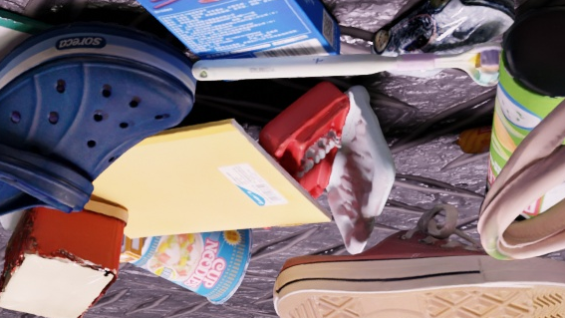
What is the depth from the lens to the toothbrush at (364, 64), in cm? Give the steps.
Edges: (192, 64), (498, 64)
True span parallel to the image plane: about 19.0 cm
Span in pixels = 498 - 192 = 306 px
Focal length: about 910 px
Distance from the camera = focal length * true span / span in pixels = 910 * 19.0 / 306 = 56.5 cm
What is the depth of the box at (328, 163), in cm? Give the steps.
Edges: (265, 125), (365, 247)
True span parallel to the image plane: about 12.7 cm
Span in pixels = sqrt((365 - 265)^2 + (247 - 125)^2) = 158 px
Distance from the camera = focal length * true span / span in pixels = 910 * 12.7 / 158 = 73.1 cm
